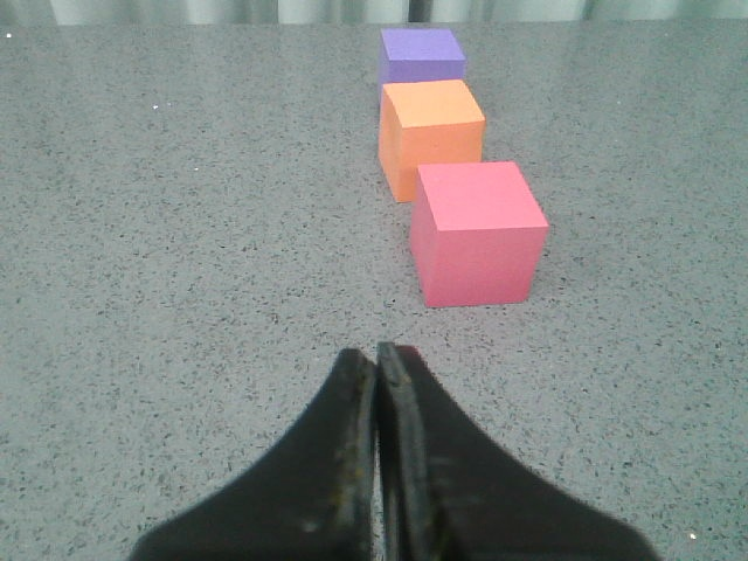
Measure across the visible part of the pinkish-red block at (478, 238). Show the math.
True span ≈ 8.3 cm
Edge pixels: (476, 162), (481, 304)
Apparent span = sqrt((481 - 476)^2 + (304 - 162)^2) = 142 px
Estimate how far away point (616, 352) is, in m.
0.317
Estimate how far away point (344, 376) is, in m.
0.101
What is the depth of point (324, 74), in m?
0.550
